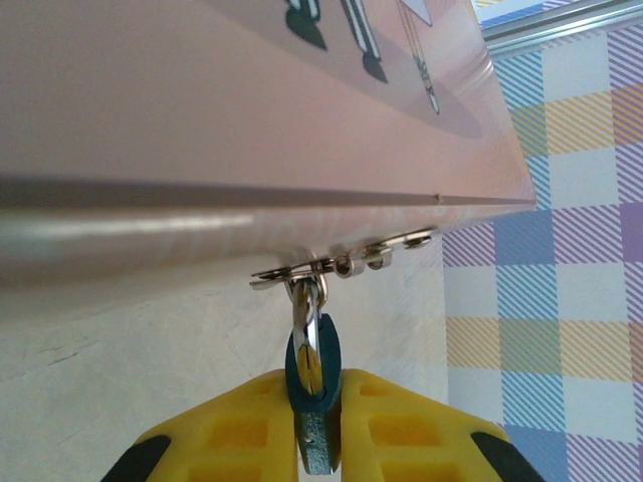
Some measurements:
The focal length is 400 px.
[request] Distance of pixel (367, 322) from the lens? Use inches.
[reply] Approximately 14.3 in
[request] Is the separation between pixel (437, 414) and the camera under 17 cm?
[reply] Yes
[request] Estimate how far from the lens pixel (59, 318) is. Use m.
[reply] Approximately 0.132 m
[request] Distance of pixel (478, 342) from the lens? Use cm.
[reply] Approximately 67.4 cm
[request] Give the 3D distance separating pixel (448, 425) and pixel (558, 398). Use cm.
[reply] Approximately 69.2 cm
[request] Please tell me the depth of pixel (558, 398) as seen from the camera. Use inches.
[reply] Approximately 24.2 in
